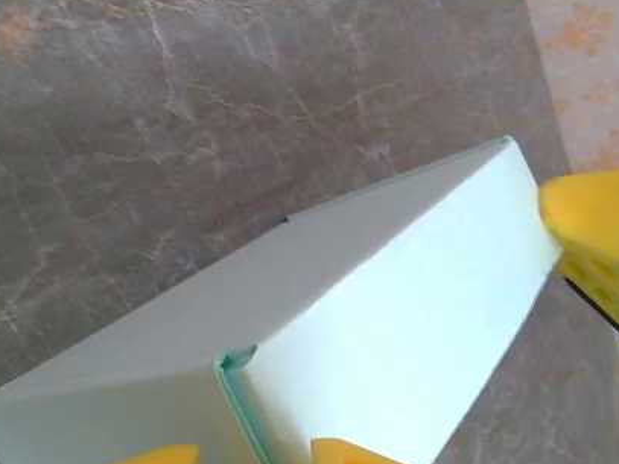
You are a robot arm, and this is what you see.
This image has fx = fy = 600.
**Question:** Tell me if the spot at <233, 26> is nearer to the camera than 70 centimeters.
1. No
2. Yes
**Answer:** 2

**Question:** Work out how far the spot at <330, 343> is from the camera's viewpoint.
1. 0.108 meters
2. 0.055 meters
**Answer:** 1

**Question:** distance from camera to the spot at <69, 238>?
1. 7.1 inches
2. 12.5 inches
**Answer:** 1

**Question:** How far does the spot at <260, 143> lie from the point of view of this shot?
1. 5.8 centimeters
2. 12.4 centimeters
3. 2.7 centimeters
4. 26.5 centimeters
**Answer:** 4

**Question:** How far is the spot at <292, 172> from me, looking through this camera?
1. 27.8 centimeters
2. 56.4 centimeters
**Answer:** 1

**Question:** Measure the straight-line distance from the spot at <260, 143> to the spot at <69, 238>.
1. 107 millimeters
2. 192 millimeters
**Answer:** 1

